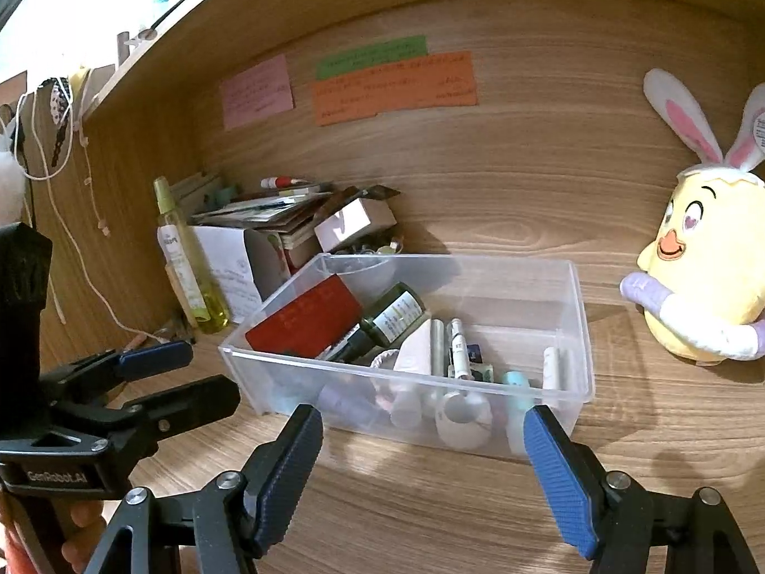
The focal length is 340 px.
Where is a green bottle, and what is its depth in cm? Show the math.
Pixel: (398, 310)
Endpoints: (363, 313), (390, 345)
Size in pixels = sqrt((390 - 363)^2 + (345 - 313)^2) = 42 px
Physical size ≈ 3.7 cm
Distance from the camera = focal length * physical size / size in pixels = 340 * 3.7 / 42 = 30.0 cm
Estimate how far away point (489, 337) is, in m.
0.325
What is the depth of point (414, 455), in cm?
23.1
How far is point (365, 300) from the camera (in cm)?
36.9
